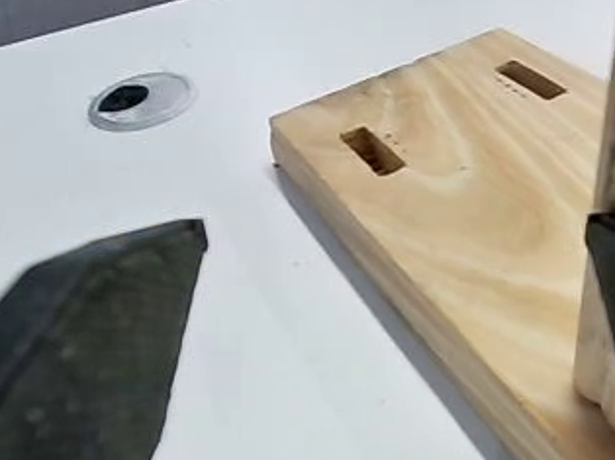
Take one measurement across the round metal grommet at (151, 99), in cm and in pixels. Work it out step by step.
Actual span ~ 5.9 cm
Edges: (88, 115), (192, 89)
Apparent span = sqrt((192 - 88)**2 + (115 - 89)**2) = 107 px
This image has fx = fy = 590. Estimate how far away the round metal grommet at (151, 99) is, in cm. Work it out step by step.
Distance from the camera = focal length * actual span / apparent span = 590 * 5.9 / 107 = 32.5 cm
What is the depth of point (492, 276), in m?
0.19
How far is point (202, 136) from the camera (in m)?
0.31
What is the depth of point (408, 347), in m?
0.20
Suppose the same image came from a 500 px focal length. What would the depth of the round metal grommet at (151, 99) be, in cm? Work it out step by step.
Distance from the camera = focal length * actual span / apparent span = 500 * 5.9 / 107 = 27.6 cm
